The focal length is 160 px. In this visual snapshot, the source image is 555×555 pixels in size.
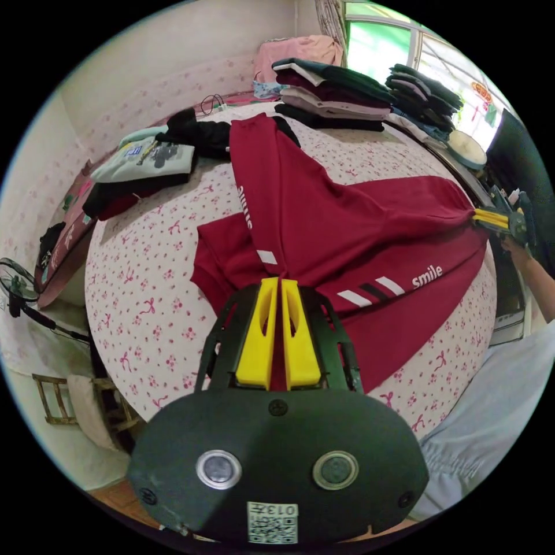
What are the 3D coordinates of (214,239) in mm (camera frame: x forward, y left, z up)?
(186, 81, 51)

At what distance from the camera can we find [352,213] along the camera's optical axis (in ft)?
0.65

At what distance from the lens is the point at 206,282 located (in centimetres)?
16.7

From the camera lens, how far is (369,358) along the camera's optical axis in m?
0.14

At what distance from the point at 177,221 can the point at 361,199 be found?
28.2 centimetres

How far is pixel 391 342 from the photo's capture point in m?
0.15

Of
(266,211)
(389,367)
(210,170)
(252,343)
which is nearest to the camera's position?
(252,343)

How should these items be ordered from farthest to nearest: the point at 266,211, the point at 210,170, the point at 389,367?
the point at 210,170, the point at 266,211, the point at 389,367

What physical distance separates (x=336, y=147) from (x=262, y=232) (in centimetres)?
33.1

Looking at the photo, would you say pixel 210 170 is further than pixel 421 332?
Yes

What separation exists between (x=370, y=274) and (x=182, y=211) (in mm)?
297

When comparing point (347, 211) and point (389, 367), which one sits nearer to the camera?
point (389, 367)

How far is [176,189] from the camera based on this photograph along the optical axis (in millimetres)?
256

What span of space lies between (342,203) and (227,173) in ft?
0.71

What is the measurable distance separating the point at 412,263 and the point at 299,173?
21.6 centimetres

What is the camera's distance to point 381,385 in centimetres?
13.9

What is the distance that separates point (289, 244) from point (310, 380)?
149 millimetres

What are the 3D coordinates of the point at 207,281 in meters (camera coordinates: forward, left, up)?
(0.167, 0.080, -0.001)

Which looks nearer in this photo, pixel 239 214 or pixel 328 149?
pixel 239 214

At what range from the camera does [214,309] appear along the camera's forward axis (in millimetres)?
161

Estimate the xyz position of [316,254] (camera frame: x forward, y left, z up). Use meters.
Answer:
(0.178, -0.041, 0.030)

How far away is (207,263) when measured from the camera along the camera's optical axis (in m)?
0.18

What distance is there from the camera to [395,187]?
0.23 m
